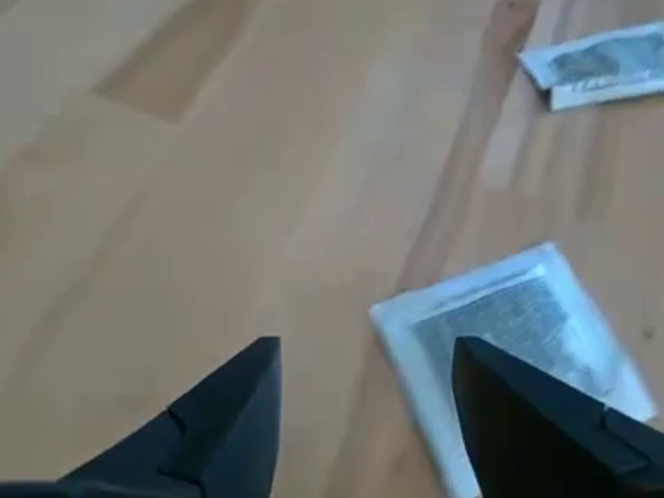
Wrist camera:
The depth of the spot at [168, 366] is 15cm.
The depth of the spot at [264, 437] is 9cm.
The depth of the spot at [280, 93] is 19cm.
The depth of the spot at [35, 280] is 16cm.
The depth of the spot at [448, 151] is 18cm.
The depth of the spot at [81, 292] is 15cm.
